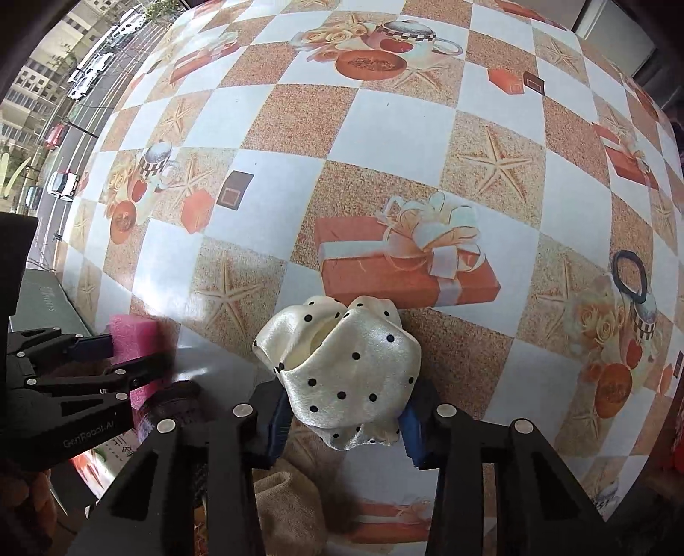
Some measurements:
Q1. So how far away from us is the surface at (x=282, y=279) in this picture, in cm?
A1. ~14.1 centimetres

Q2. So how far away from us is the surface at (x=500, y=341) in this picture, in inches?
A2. ~4.8 inches

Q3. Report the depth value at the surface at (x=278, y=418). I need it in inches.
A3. ~3.1 inches

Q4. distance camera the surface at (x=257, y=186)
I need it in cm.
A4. ~14.6 centimetres

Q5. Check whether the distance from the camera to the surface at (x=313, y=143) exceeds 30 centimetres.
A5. No

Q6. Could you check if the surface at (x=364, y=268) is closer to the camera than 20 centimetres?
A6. Yes

